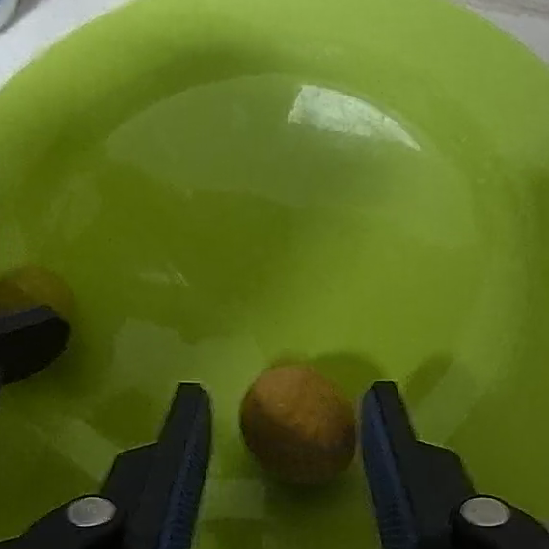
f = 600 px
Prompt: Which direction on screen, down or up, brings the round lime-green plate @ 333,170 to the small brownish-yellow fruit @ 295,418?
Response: down

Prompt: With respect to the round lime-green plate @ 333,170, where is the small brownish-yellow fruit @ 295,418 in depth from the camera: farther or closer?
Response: closer

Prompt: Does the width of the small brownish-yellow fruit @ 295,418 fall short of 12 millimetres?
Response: no

